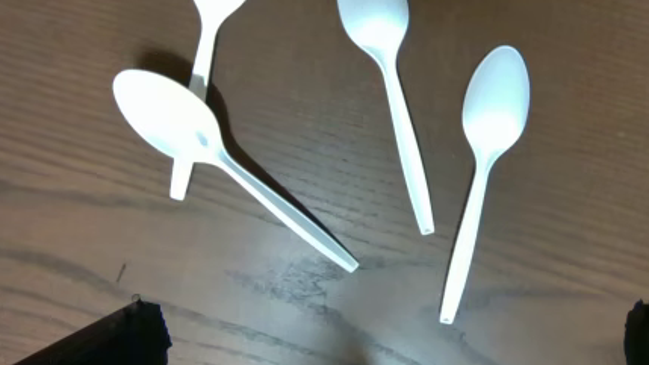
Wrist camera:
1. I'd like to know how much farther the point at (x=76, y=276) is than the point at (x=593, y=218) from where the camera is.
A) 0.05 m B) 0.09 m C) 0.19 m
A)
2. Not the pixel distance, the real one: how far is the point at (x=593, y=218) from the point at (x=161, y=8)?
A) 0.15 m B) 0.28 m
B)
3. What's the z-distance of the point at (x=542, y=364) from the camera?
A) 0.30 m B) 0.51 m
A)
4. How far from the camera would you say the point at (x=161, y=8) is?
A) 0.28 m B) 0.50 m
A)
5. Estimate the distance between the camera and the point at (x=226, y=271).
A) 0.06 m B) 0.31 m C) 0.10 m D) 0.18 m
B)
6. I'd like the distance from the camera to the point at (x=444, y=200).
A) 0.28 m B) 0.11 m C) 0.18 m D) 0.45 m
A)
